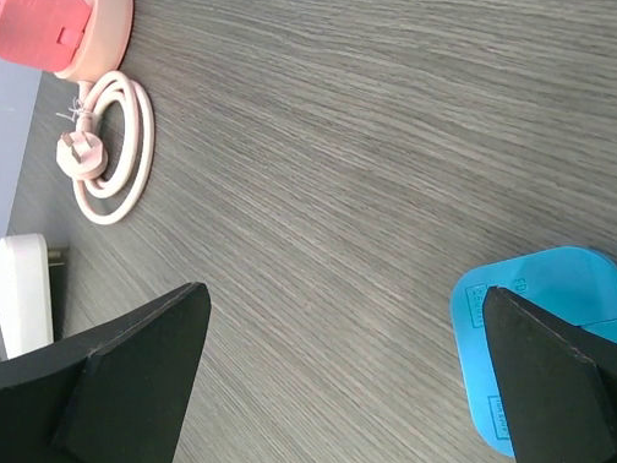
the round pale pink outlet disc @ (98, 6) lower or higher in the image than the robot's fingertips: higher
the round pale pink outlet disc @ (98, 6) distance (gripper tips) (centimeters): 34.4
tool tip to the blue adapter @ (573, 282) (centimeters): 7.2
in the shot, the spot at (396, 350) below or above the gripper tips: below
